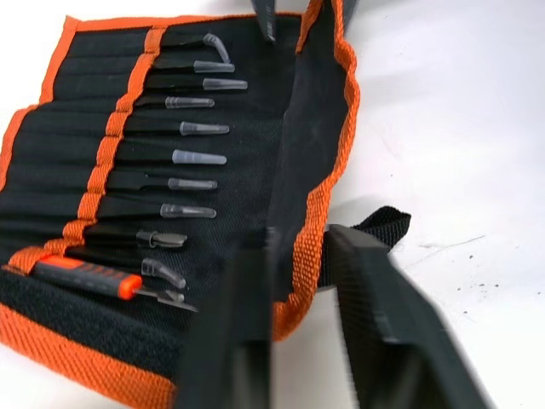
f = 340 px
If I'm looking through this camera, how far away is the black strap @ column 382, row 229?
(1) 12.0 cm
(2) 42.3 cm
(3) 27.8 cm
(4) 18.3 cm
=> (1)
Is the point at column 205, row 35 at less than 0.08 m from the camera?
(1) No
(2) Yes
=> (1)
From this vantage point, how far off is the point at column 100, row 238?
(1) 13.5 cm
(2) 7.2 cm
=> (1)
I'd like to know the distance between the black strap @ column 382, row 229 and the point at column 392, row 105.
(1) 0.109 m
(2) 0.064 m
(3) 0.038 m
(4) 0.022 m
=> (2)
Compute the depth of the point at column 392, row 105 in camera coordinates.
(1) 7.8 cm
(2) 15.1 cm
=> (2)
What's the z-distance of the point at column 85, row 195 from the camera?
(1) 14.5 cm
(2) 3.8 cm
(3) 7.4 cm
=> (1)
